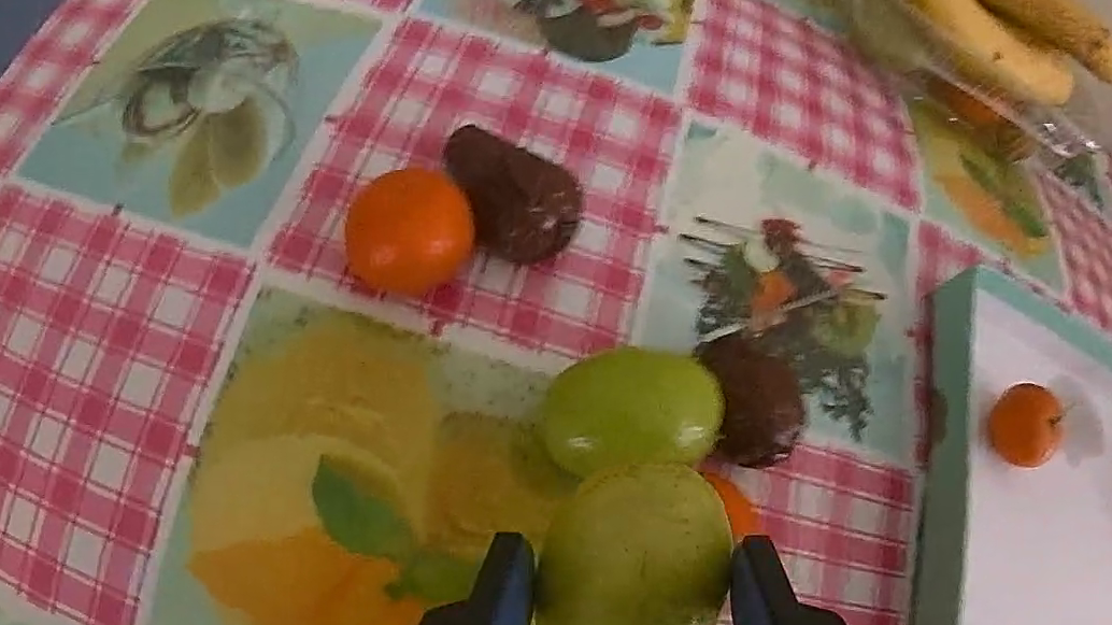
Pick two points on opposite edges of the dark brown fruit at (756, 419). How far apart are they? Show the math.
Actual size ≈ 4.5 cm
Edge pixels: (742, 331), (765, 468)
Apparent size = √((765 − 742)² + (468 − 331)²) = 139 px
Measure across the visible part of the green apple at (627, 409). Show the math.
Actual size ≈ 5.1 cm
Edge pixels: (535, 421), (721, 397)
Apparent size = √((721 − 535)² + (421 − 397)²) = 188 px
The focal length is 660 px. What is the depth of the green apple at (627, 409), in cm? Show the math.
Distance = focal length × actual size / apparent size = 660 × 5.1 / 188 = 17.9 cm
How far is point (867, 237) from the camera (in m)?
0.271
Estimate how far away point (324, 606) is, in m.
0.159
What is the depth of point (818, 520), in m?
0.219
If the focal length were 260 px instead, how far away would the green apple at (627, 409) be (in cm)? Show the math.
Distance = focal length × actual size / apparent size = 260 × 5.1 / 188 = 7.1 cm
